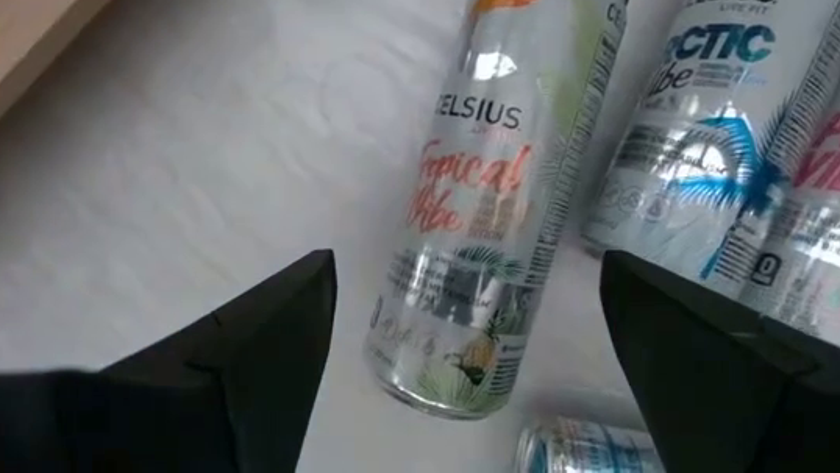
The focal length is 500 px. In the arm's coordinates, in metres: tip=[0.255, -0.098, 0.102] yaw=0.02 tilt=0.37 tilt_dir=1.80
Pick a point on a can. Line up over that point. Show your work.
Can: pixel (525, 88)
Spot straight below the gripper: (474, 246)
Error right in the image ≈ 0.017 m
Error up in the image ≈ 0.055 m
Image right, in the arm's axes = (cos(yaw), sin(yaw)) = (cos(0.02), sin(0.02)) = (1.000, 0.020)
Image up, in the arm's axes = (-sin(yaw), cos(yaw)) = (-0.020, 1.000)
Move = error right × image right + error up × image up = 0.017 × (1.000, 0.020) + 0.055 × (-0.020, 1.000) = (0.016, 0.055) m
Target = tip + move = (0.255, -0.098) + (0.016, 0.055) = (0.271, -0.043) m
Distance to move = √(0.016² + 0.055²) = 0.057 m
Lined up before the move (within 0.02 m)? 0.057 ≥ 0.02, so no
